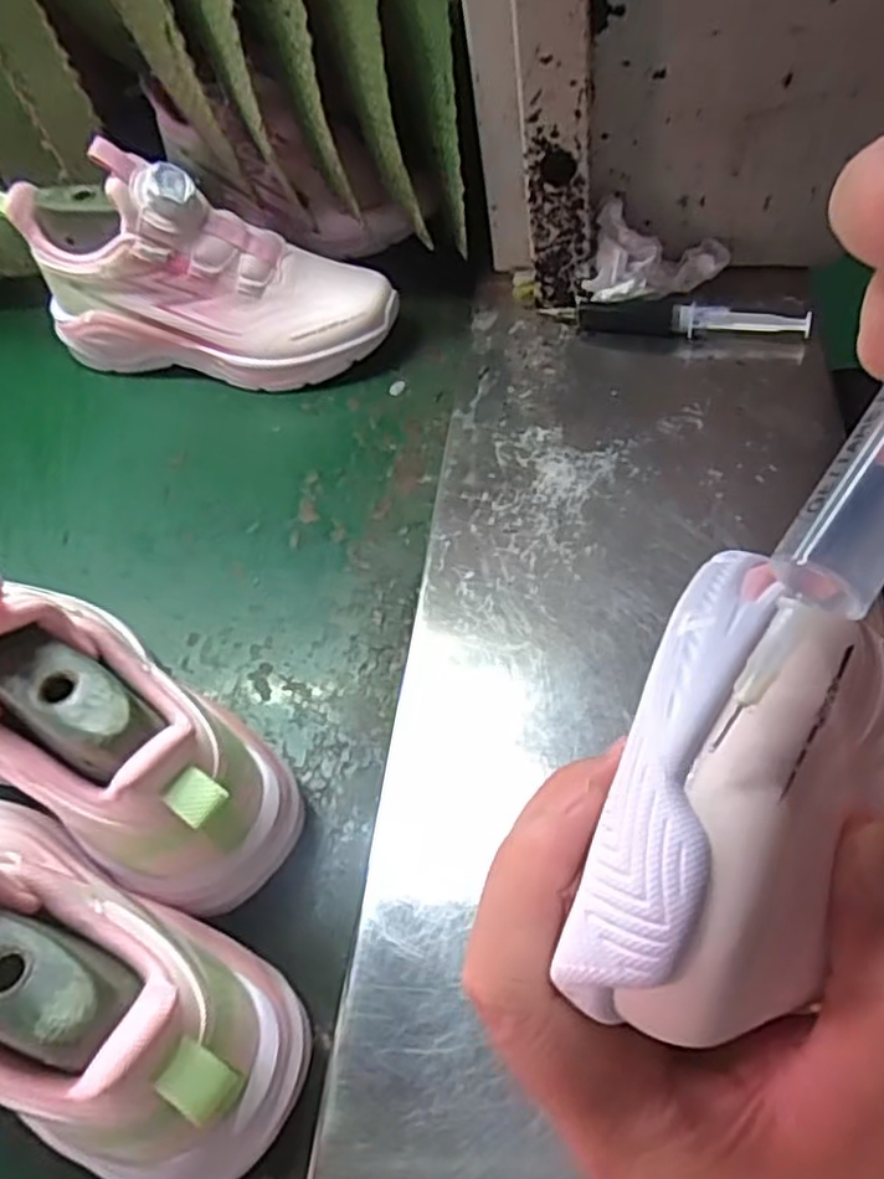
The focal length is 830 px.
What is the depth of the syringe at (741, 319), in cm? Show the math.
Edges: (672, 319), (812, 320)
Physical size: about 9.1 cm
Size in the image = sqrt((812 - 672)^2 + (320 - 319)^2) = 140 px
Distance = focal length * physical size / size in the image = 830 * 9.1 / 140 = 54.0 cm
